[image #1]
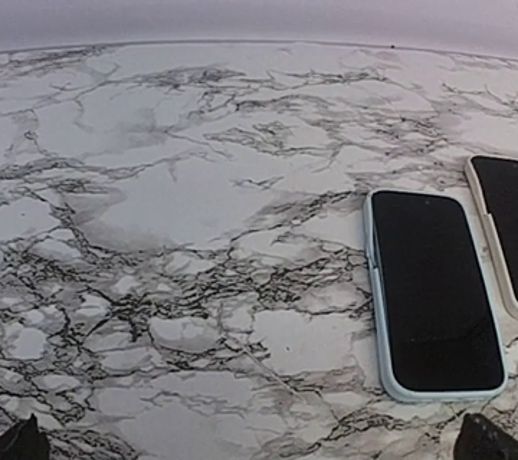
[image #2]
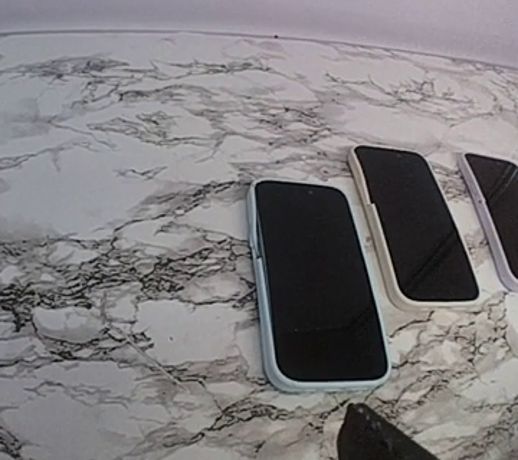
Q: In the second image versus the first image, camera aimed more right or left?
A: Right
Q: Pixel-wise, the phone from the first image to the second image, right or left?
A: Left
